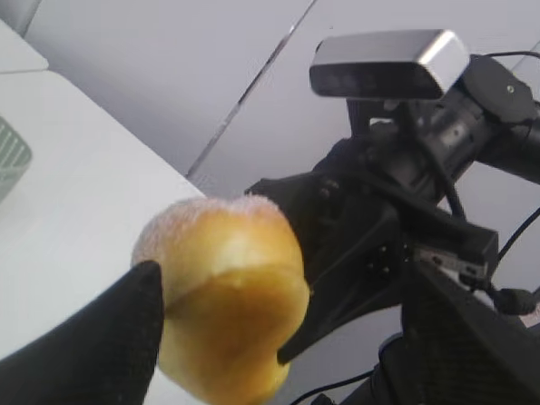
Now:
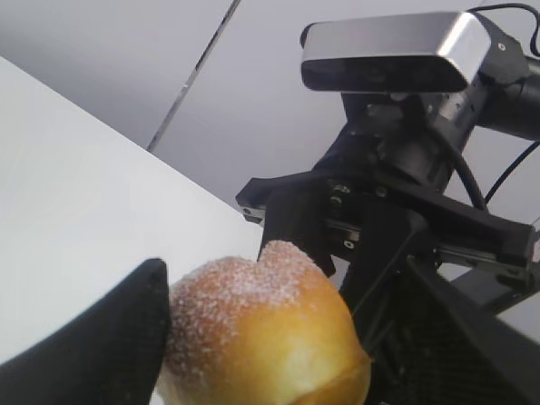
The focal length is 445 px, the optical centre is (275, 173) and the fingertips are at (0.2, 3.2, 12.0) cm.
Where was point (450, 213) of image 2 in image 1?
[422, 212]
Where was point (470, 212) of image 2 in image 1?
[441, 214]
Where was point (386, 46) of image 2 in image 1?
[376, 54]
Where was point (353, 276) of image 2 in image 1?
[324, 253]
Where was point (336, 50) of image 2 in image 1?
[338, 56]
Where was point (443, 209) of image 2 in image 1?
[415, 207]
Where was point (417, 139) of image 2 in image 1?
[408, 151]
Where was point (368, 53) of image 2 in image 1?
[362, 59]
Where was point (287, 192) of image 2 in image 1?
[284, 186]
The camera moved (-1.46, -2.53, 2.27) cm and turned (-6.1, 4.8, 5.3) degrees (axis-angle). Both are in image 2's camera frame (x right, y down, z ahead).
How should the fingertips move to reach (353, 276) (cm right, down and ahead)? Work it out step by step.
In image 1: (324, 253)
Lens distortion: small
With the camera's turn undone = (324, 253) rotated by (6.1, -4.8, -5.3) degrees = (291, 201)
Disparity in y = 201 - 276 = -75 px
Pixels from centre = 201 - 173 = 28 px
Depth = (focal length · move down - pixels from centre · move ahead) / disparity = (445 · (-2.53) - 28 · 2.27) / (-75) = (-1125.85 - 63.56) / (-75) = -1189.41 / (-75) = 15.9 cm
Right of the camera = (x - centre x) · depth / focal length = (353 - 275) · 15.9 / 445 = 2.8 cm
Down from the camera = (y - centre y) · depth / focal length = (276 - 173) · 15.9 / 445 = 3.7 cm
From the fingertips = (right, down, depth) - fingertips = (2.8, 3.7, 15.9) - (0.2, 3.2, 12.0) = (2.6, 0.5, 3.9) cm
Between the fingers? no
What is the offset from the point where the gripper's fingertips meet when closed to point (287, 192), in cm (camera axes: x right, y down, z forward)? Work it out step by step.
In image 1: (284, 186)
Lens distortion: small
With the camera's turn undone = (284, 186) rotated by (6.1, -4.8, -5.3) degrees = (246, 139)
Disparity in y = 139 - 192 = -53 px
Pixels from centre = 139 - 173 = -34 px
Depth = (focal length · move down - pixels from centre · move ahead) / disparity = (445 · (-2.53) - (-34) · 2.27) / (-53) = (-1125.85 - (-77.18)) / (-53) = -1048.67 / (-53) = 19.8 cm
Right of the camera = (x - centre x) · depth / focal length = (287 - 275) · 19.8 / 445 = 0.5 cm
Down from the camera = (y - centre y) · depth / focal length = (192 - 173) · 19.8 / 445 = 0.8 cm
From the fingertips = (right, down, depth) - fingertips = (0.5, 0.8, 19.8) - (0.2, 3.2, 12.0) = (0.3, -2.4, 7.8) cm
Between the fingers? no
